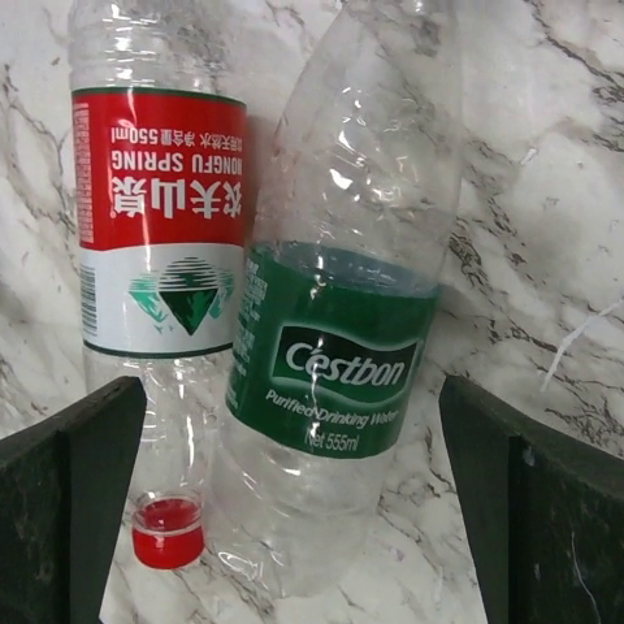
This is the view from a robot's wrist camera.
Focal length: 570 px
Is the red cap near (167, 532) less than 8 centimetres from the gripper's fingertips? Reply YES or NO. NO
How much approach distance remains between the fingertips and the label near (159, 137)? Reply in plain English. Looks like 8.2 centimetres.
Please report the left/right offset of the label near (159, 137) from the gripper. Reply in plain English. For the label near (159, 137): 4.3 centimetres to the left.
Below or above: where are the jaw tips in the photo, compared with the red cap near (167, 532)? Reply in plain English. The jaw tips appear above the red cap near (167, 532) in the photo.
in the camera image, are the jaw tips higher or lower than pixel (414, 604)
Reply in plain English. In the camera image, the jaw tips appear higher than pixel (414, 604).
